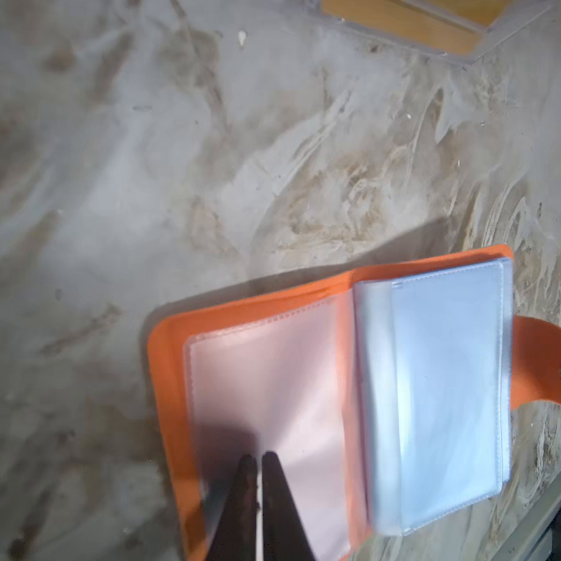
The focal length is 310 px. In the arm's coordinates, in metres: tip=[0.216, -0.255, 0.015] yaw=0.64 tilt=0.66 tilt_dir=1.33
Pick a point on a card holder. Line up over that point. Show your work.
Card holder: pixel (349, 388)
Spot straight below the gripper: (242, 463)
Gap right in the picture: about 0.040 m
Gap up in the picture: about 0.017 m
Picture right, in the arm's axes = (cos(yaw), sin(yaw)) = (cos(0.64), sin(0.64)) = (0.802, 0.597)
Picture up, in the arm's axes = (-sin(yaw), cos(yaw)) = (-0.597, 0.802)
Move = gap right * picture right + gap up * picture up = 0.040 * (0.802, 0.597) + 0.017 * (-0.597, 0.802) = (0.022, 0.038) m
New position = tip + move = (0.216, -0.255) + (0.022, 0.038) = (0.238, -0.217) m
Distance to move = sqrt(0.022^2 + 0.038^2) = 0.044 m
Lined up to begin with (within 0.02 m)? 0.044 >= 0.02, so no
